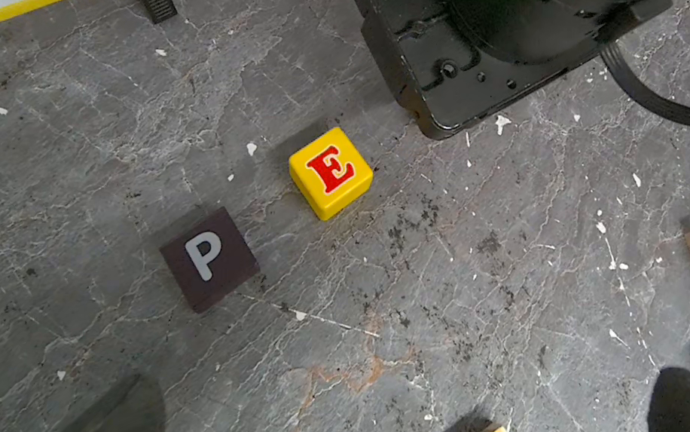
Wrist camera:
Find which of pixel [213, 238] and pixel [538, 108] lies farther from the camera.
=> pixel [538, 108]
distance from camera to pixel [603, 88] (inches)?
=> 10.9 inches
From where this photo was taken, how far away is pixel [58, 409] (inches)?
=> 8.8 inches
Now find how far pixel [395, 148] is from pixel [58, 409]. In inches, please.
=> 6.7 inches
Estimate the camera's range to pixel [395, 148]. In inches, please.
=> 10.2 inches
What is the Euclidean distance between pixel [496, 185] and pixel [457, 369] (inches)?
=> 3.4 inches
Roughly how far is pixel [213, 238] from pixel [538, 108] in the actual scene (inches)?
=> 7.1 inches
